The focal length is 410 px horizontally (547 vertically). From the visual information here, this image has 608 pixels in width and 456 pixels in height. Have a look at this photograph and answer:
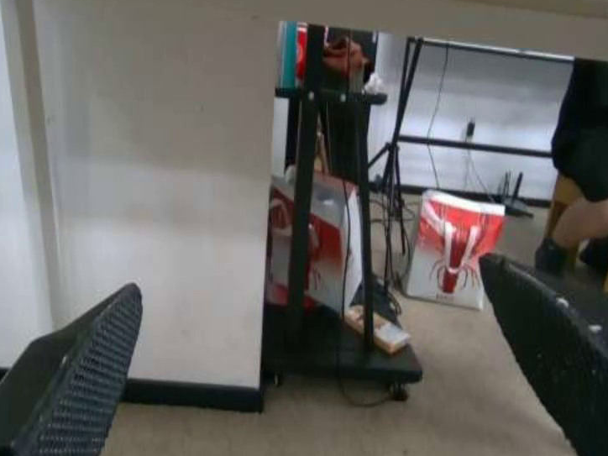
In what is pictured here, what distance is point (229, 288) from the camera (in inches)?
34.79

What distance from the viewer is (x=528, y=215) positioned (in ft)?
9.722

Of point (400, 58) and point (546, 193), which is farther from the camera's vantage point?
point (546, 193)

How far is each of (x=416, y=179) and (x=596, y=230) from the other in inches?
56.02

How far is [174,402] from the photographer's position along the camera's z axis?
3.033 ft

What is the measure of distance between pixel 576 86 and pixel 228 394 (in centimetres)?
173.5

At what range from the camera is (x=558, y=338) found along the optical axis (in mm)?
89

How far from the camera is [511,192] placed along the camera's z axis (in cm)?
309.0

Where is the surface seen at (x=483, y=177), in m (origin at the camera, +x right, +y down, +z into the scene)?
(1.277, -0.265, 3.034)

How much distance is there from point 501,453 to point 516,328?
3.344 ft

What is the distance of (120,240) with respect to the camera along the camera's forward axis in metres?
0.836

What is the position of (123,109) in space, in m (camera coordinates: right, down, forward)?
(-0.349, -0.172, 0.778)

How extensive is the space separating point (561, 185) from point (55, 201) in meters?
2.041

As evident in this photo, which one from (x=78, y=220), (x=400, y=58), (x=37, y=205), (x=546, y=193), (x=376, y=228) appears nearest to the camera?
(x=37, y=205)

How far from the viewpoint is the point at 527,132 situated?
305.6 centimetres

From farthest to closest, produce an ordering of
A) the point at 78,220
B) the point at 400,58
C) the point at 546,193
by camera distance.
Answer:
1. the point at 546,193
2. the point at 400,58
3. the point at 78,220

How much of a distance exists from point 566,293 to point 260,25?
74.7cm

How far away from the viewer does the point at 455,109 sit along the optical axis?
9.719 ft

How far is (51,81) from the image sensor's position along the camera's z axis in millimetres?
753

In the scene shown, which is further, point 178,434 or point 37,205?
point 178,434

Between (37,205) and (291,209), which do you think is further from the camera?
(291,209)

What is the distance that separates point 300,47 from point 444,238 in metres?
0.786

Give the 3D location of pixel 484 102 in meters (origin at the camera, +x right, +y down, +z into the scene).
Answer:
(1.252, -0.650, 2.973)
